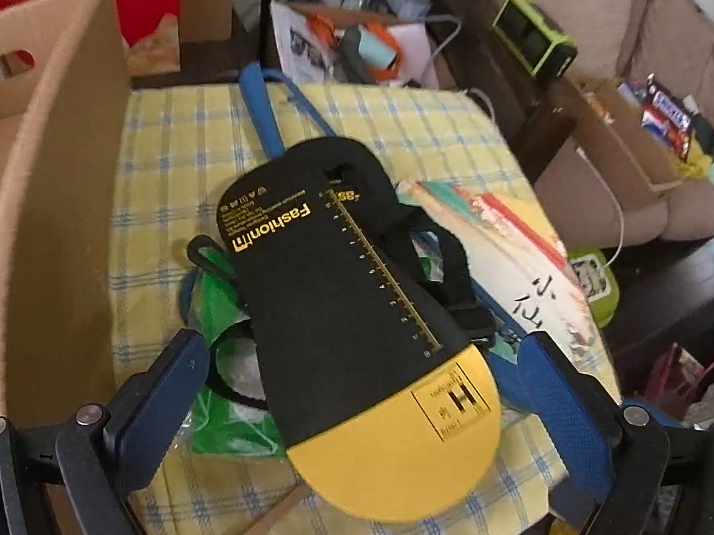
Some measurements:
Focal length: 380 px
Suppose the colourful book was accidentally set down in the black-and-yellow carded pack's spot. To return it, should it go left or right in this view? right
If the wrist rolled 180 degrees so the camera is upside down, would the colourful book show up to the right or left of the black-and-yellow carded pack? left
